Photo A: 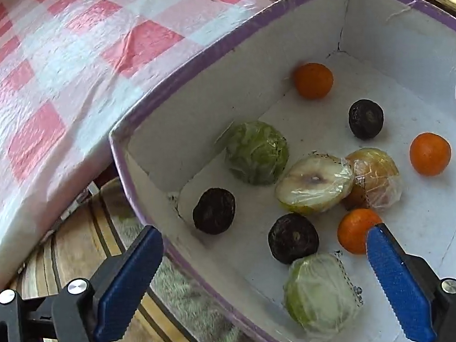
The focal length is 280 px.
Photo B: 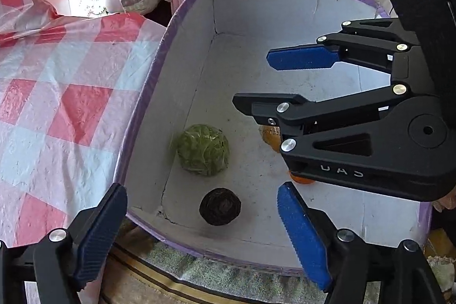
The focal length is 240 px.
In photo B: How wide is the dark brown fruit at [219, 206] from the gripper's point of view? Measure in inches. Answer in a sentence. It's about 1.6 in across.
